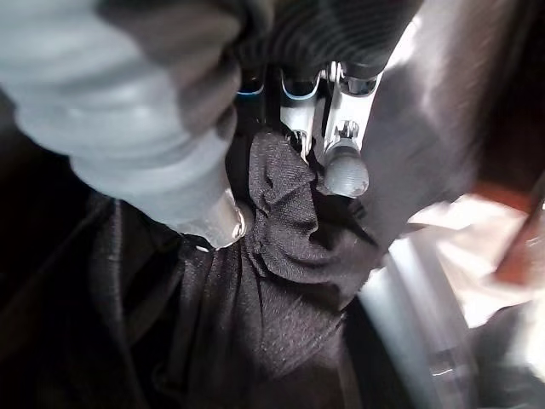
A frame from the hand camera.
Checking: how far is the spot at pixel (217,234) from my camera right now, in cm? 8.4 centimetres
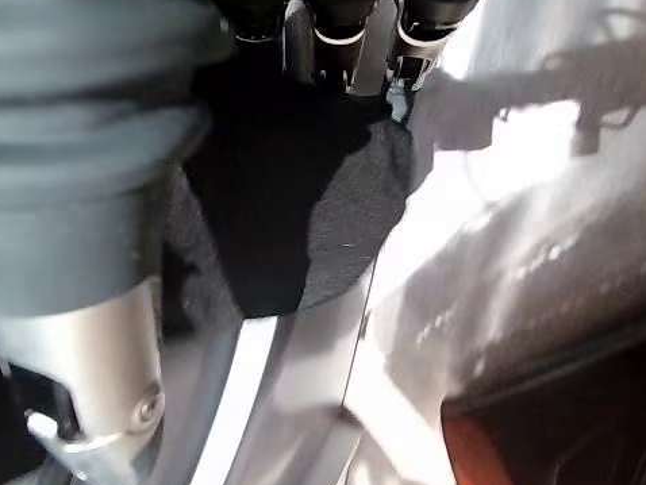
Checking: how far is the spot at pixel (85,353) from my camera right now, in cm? 6.2 centimetres
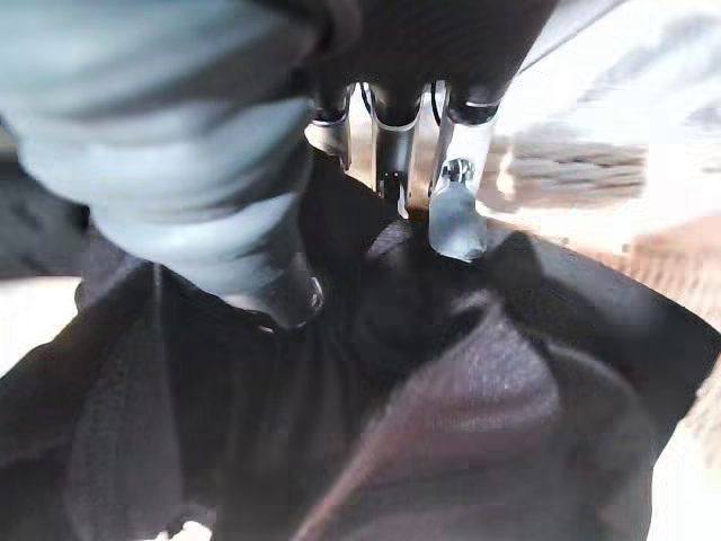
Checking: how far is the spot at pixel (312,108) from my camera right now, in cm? 6.5 centimetres
